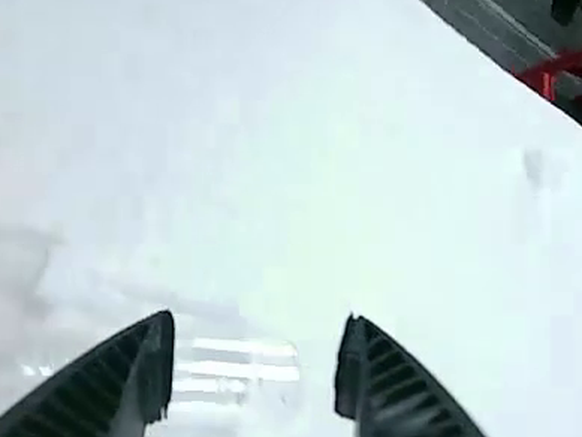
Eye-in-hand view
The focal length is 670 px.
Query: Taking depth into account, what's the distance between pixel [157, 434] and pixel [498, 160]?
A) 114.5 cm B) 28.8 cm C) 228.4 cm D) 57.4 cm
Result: B
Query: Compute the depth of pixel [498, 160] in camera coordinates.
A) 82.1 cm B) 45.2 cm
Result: B
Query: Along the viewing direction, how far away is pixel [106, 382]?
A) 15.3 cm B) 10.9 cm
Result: B
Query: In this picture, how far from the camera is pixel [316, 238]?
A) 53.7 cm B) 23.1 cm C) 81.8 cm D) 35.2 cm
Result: D
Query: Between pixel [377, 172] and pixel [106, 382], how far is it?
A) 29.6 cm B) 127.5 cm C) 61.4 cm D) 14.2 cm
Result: A
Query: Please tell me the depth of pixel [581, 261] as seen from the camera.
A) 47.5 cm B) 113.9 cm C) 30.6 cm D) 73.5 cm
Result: A
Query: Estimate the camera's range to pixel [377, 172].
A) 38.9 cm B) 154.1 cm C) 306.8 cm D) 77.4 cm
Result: A
